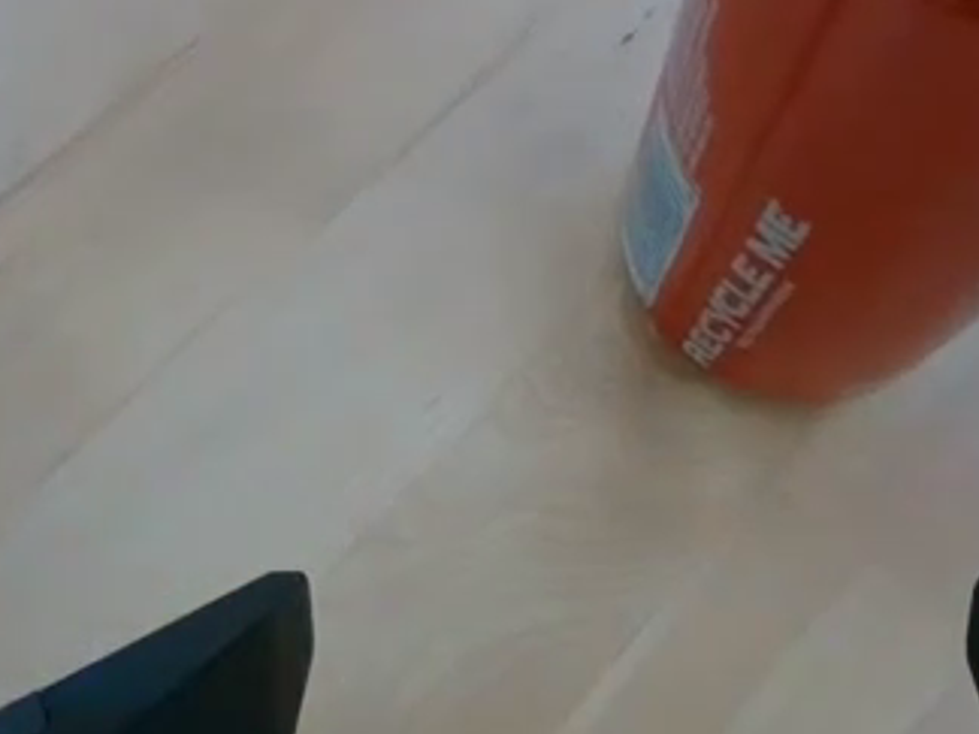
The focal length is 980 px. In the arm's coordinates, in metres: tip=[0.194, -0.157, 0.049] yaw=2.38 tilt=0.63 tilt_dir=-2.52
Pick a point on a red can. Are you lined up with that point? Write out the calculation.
Red can: pixel (965, 55)
Going straight down, the gripper lands at: (558, 647)
Error right in the picture ≈ 0.024 m
Error up in the picture ≈ 0.048 m
Picture right, in the arm's axes = (cos(yaw), sin(yaw)) = (cos(2.38), sin(2.38)) = (-0.724, 0.690)
Picture up, in the arm's axes = (-sin(yaw), cos(yaw)) = (-0.690, -0.724)
Move = error right * picture right + error up * picture up = 0.024 * (-0.724, 0.690) + 0.048 * (-0.690, -0.724) = (-0.050, -0.018) m
New position = tip + move = (0.194, -0.157) + (-0.050, -0.018) = (0.144, -0.175) m
Length of the move = sqrt((-0.050)^2 + (-0.018)^2) = 0.053 m
Lined up (within 0.02 m)? 0.053 >= 0.02, so no
